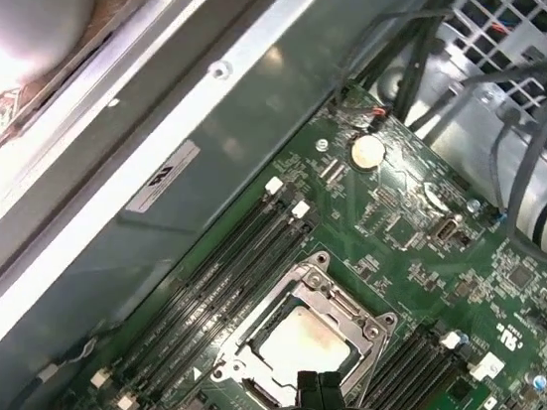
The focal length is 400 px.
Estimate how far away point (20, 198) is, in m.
0.090
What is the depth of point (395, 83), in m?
0.259
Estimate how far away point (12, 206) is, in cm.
9.0
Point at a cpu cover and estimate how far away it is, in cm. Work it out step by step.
Location: (342, 306)
Opposite edges: (258, 305), (352, 388)
Size in the image = √((352 - 258)² + (388 - 305)²) = 125 px
Actual size ≈ 7.6 cm
Depth = focal length × actual size / size in the image = 400 × 7.6 / 125 = 24.3 cm
